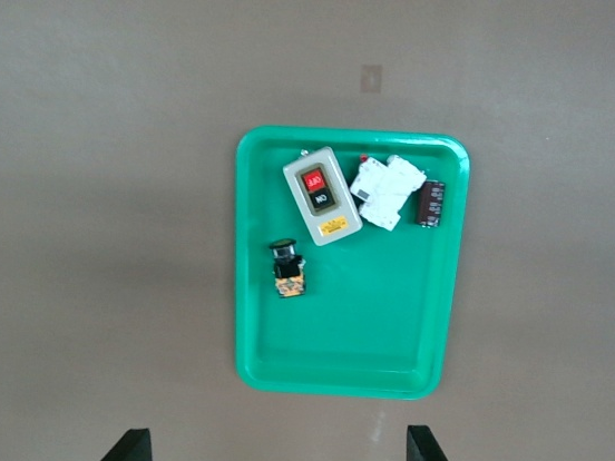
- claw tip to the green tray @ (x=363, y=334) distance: 413mm
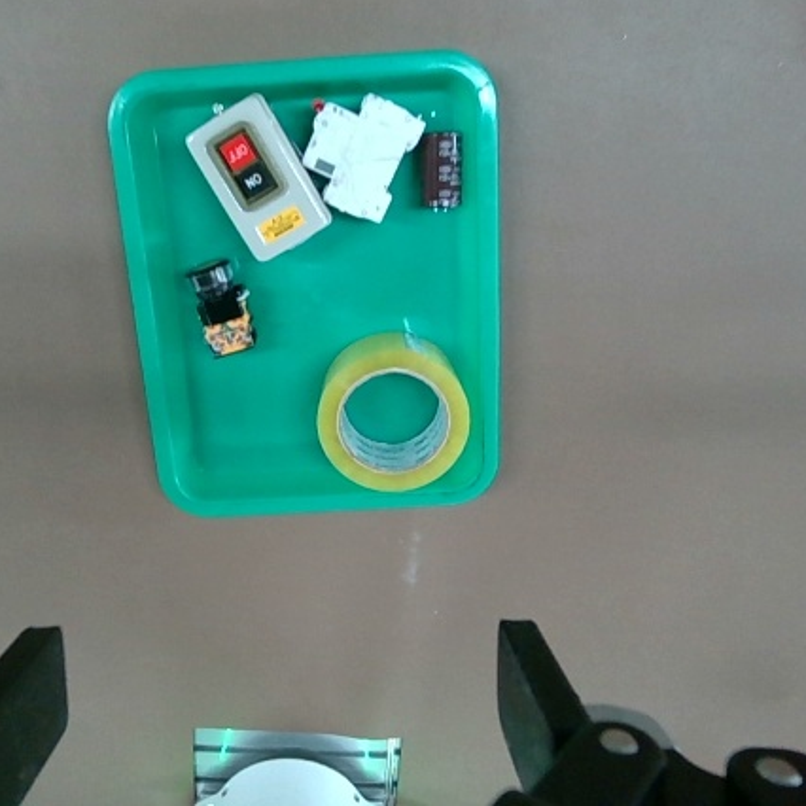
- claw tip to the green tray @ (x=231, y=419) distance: 427mm
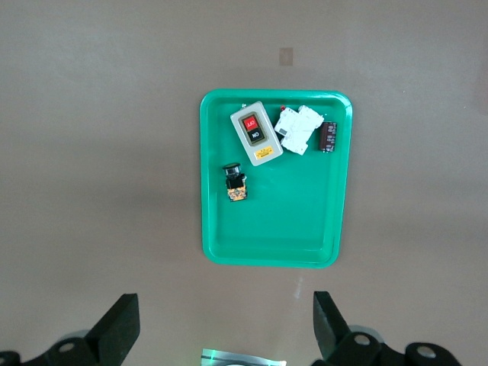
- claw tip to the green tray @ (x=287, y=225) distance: 431mm
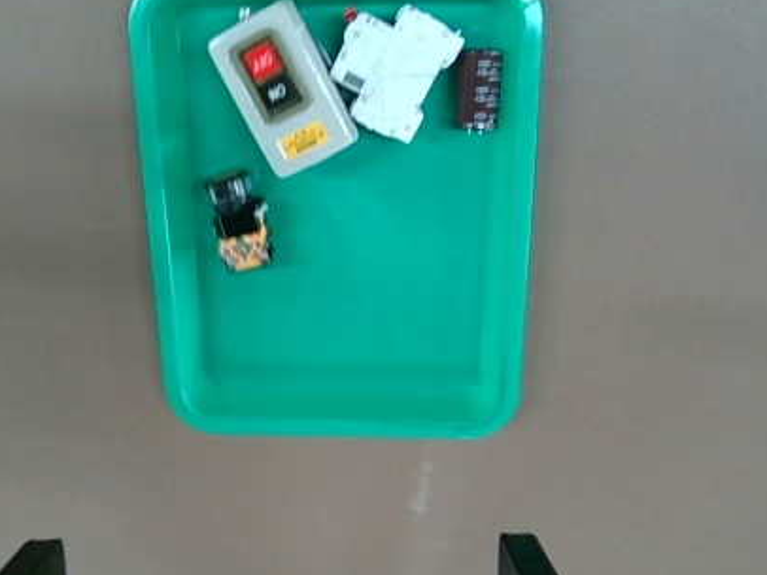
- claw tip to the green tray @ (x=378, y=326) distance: 392mm
